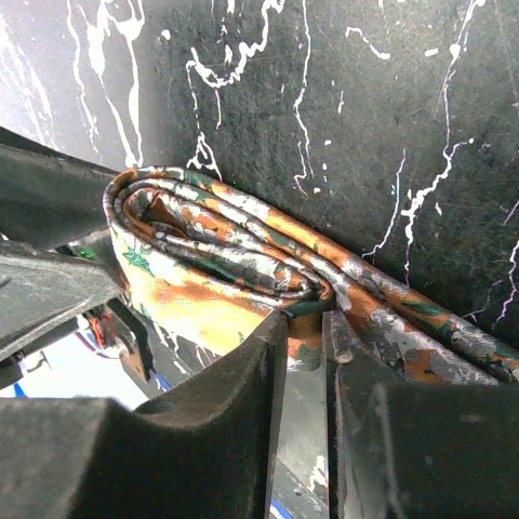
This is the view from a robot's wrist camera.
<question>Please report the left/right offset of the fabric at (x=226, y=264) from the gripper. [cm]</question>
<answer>left by 2.5</answer>
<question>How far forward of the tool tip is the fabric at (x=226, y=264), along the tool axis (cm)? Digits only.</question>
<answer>1.8</answer>
